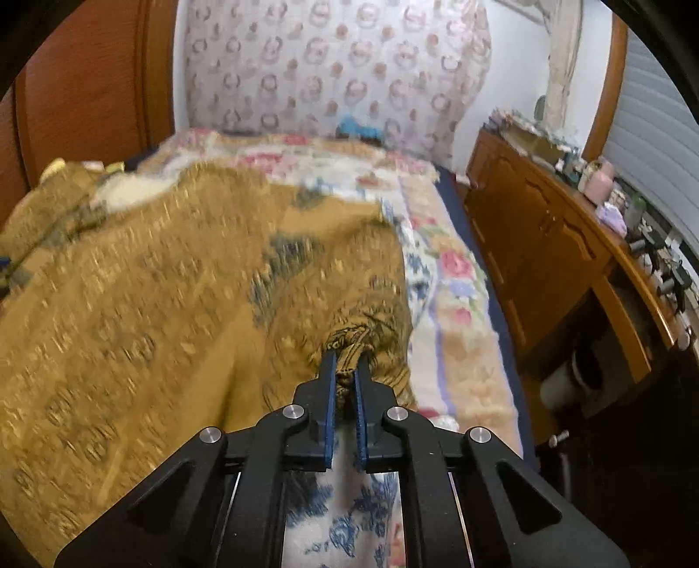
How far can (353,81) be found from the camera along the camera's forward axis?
1471mm

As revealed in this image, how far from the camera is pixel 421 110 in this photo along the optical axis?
154.0 centimetres

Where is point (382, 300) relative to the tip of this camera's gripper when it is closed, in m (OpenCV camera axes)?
(0.023, -0.030, 0.035)

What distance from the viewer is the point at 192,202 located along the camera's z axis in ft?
0.809

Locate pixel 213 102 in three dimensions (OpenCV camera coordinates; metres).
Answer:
(-1.012, -1.479, 1.571)

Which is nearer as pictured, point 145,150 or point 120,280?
point 120,280

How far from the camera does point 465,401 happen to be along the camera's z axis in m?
0.404

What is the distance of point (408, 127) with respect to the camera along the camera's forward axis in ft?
5.397

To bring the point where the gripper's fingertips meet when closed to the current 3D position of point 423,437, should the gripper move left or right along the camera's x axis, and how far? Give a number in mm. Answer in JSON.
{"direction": "right", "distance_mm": 22}

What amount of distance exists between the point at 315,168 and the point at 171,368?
101.9 centimetres

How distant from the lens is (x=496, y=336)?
529 mm

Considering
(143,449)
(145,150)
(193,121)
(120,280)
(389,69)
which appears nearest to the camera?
(143,449)

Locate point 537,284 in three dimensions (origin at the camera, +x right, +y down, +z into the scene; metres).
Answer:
(0.867, -0.022, 0.970)

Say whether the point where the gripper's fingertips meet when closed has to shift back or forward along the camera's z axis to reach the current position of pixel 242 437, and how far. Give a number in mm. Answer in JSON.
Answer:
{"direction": "back", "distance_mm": 60}

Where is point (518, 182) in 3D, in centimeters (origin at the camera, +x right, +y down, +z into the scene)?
(95.3, -57.9, 114.5)

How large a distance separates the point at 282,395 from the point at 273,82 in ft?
6.950

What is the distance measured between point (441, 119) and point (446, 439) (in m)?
2.063

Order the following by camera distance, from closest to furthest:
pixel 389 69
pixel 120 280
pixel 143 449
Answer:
pixel 143 449 → pixel 120 280 → pixel 389 69

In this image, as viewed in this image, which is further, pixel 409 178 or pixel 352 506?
pixel 409 178

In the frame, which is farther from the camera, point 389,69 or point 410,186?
point 389,69

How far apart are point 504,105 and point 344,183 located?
162.3 centimetres

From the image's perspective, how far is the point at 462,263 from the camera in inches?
27.21

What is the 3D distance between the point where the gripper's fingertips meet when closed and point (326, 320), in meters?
0.031

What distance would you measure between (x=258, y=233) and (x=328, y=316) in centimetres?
10.9

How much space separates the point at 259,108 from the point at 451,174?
147.2 centimetres

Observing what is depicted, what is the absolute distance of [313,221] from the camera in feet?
0.756

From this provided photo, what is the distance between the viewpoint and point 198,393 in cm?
11.6
